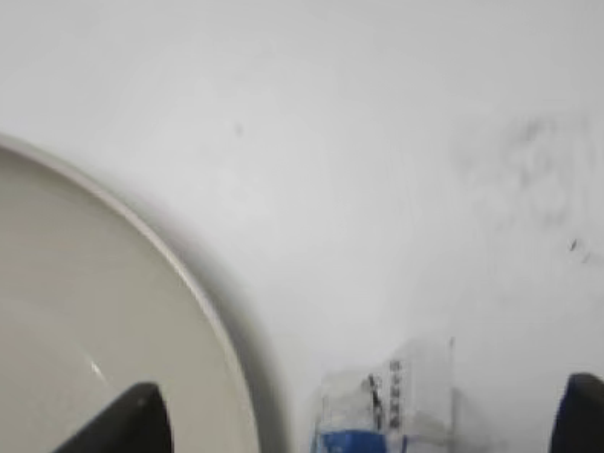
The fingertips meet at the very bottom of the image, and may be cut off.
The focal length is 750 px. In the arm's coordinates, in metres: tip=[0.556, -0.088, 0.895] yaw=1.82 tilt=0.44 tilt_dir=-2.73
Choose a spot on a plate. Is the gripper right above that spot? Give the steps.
Plate: pixel (35, 300)
Going straight down, the gripper lands at: (383, 380)
Offset right in the picture ≈ -0.100 m
Offset up in the picture ≈ 0.022 m
Picture right, in the arm's axes = (cos(yaw), sin(yaw)) = (cos(1.82), sin(1.82)) = (-0.247, 0.969)
Picture up, in the arm's axes = (-sin(yaw), cos(yaw)) = (-0.969, -0.247)
Move = offset right × picture right + offset up × picture up = -0.100 × (-0.247, 0.969) + 0.022 × (-0.969, -0.247) = (0.003, -0.102) m
Goal = tip + move = (0.556, -0.088) + (0.003, -0.102) = (0.559, -0.190) m
Length of the move = √(0.003² + (-0.102)²) = 0.102 m
Lined up (within 0.02 m)? 0.102 ≥ 0.02, so no
